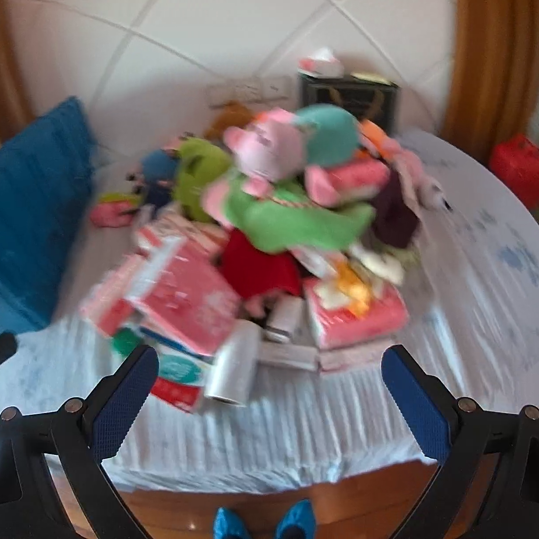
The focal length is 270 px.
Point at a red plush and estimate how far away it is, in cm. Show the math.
Position in the image: (252, 272)
Edge pixels: (222, 255), (299, 291)
Size in the image = sqrt((299 - 222)^2 + (291 - 255)^2) = 85 px
Actual size: about 11.4 cm
Depth = focal length * actual size / size in the image = 270 * 11.4 / 85 = 36.2 cm
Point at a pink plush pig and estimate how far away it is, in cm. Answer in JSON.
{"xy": [269, 149], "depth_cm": 26.6}
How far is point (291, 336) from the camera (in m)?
0.327
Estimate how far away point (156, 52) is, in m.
0.571
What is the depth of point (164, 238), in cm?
37.0
